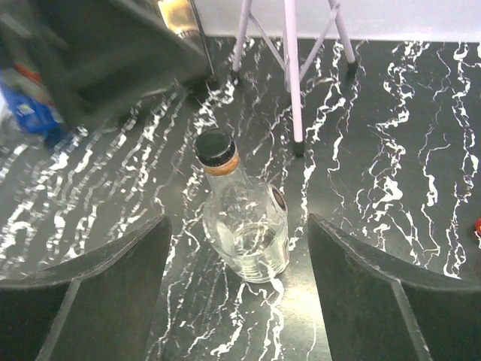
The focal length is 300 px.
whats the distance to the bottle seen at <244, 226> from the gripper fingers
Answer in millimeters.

126 mm

